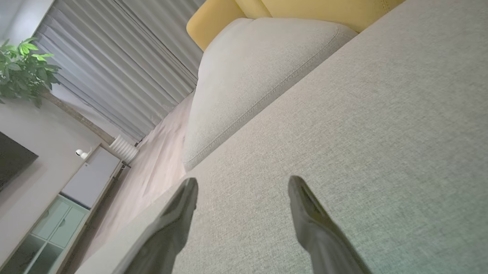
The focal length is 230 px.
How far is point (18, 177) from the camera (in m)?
2.191
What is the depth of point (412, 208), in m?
0.136
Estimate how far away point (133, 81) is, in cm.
349.3
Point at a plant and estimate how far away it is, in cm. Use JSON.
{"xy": [20, 70], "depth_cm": 248.0}
